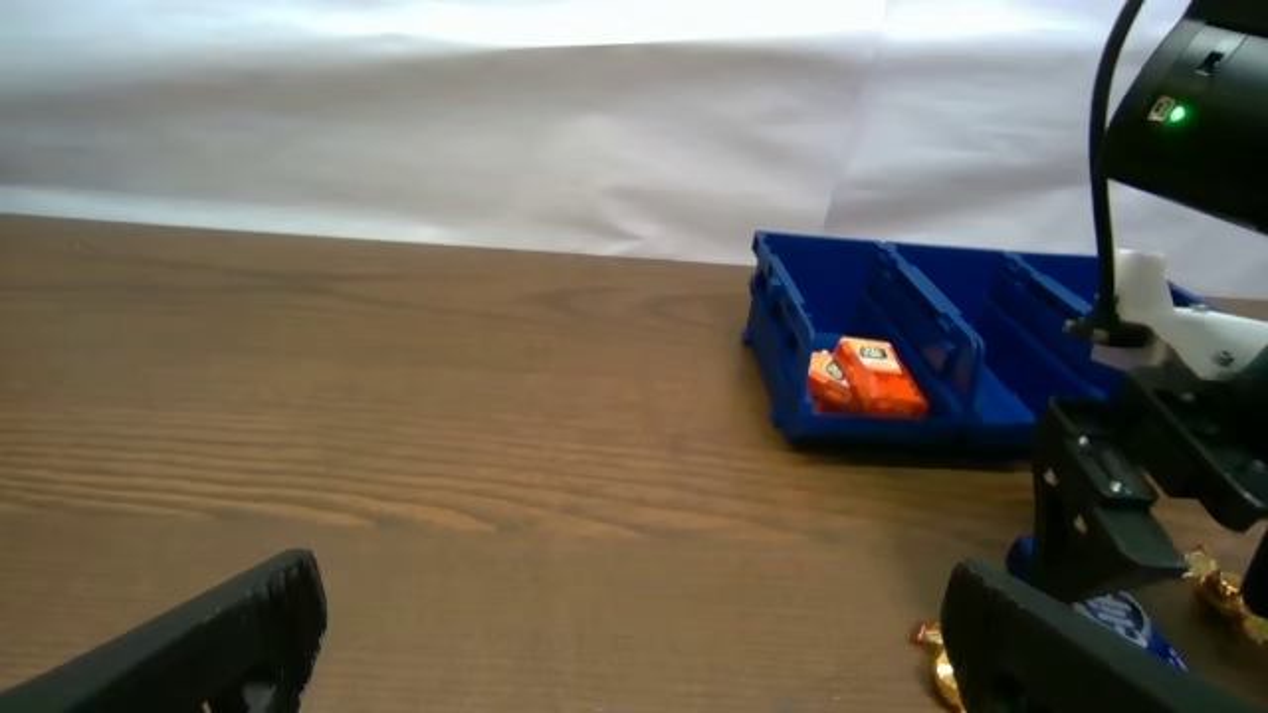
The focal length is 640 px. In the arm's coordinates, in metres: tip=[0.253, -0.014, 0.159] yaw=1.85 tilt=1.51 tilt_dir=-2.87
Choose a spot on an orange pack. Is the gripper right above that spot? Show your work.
Orange pack: at (886, 395)
Going straight down, the gripper lands: below the image
Error right in the image ≈ 0.154 m
Error up in the image ≈ 0.258 m
Image right, in the arm's axes = (cos(yaw), sin(yaw)) = (cos(1.85), sin(1.85)) = (-0.276, 0.961)
Image up, in the arm's axes = (-sin(yaw), cos(yaw)) = (-0.961, -0.276)
Move = error right · image right + error up · image up = 0.154 · (-0.276, 0.961) + 0.258 · (-0.961, -0.276) = (-0.290, 0.077) m
New position = tip + move = (0.253, -0.014) + (-0.290, 0.077) = (-0.037, 0.063) m
Distance to move = √((-0.290)² + 0.077²) = 0.300 m
Lined up (within 0.02 m)? 0.300 ≥ 0.02, so no
